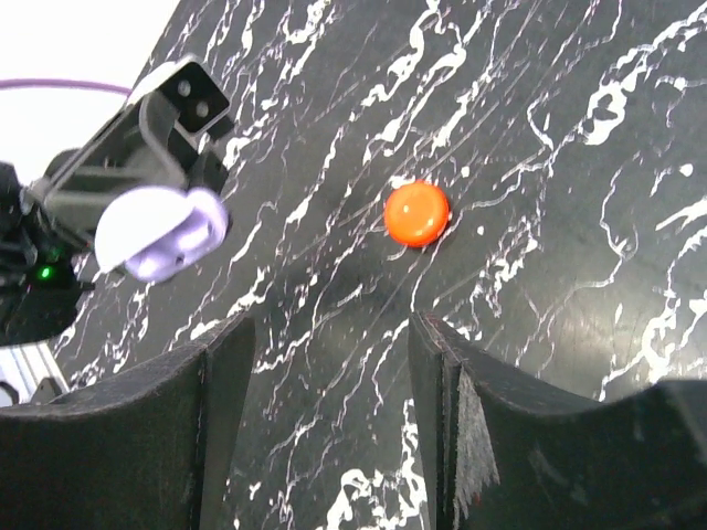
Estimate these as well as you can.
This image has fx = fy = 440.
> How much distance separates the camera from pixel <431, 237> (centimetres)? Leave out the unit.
31.9
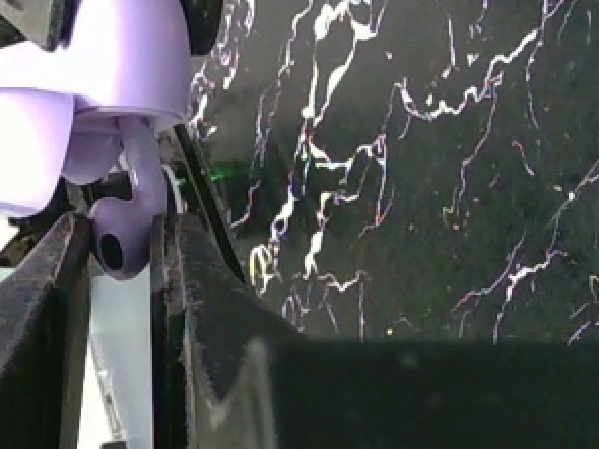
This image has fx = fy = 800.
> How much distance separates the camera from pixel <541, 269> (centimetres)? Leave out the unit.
27.5
